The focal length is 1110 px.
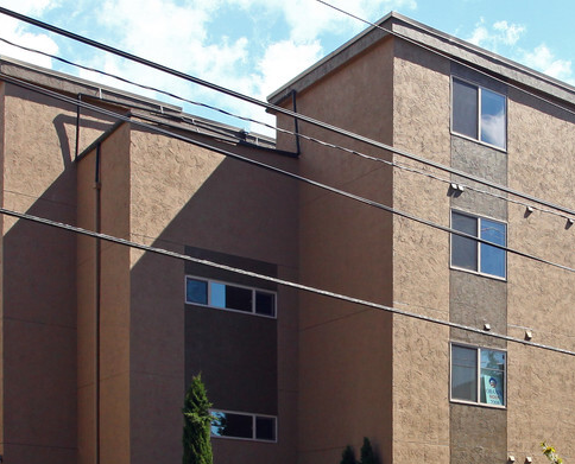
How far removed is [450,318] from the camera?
907 inches

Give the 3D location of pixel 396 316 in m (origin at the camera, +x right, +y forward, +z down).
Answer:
(2.17, 22.15, 1.68)

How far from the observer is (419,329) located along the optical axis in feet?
74.4

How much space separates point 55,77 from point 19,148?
8.70 ft

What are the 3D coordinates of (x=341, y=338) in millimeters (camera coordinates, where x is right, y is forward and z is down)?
(1158, 23883, 2299)

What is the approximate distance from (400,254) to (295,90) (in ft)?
20.0

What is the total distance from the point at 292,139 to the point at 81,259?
18.5 feet

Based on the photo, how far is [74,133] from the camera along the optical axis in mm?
26936

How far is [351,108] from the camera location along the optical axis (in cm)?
2467

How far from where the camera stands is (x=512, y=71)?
25.3 m

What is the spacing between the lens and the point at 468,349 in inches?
920

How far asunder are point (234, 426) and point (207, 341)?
194 centimetres

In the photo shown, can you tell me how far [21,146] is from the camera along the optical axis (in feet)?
85.9

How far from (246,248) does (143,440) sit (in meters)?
4.88

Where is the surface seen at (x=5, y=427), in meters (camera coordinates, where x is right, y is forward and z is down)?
(-6.14, 24.71, 4.30)

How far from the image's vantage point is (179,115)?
27.0 metres

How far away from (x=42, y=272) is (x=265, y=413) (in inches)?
240

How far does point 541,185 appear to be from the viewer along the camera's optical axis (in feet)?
82.9
